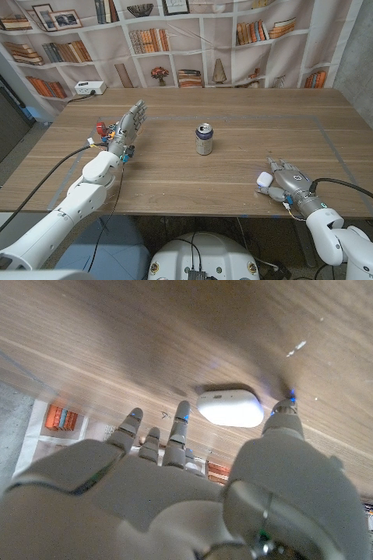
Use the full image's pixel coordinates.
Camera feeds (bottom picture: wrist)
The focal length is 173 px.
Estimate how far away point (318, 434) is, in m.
0.186
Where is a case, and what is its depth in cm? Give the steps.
Pixel: (231, 407)
Endpoints: (198, 408), (262, 408)
Apparent size = 262 - 198 = 64 px
Physical size ≈ 5.8 cm
Depth = focal length · physical size / apparent size = 173 · 5.8 / 64 = 15.7 cm
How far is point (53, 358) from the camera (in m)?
0.218
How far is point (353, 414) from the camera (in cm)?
13.5
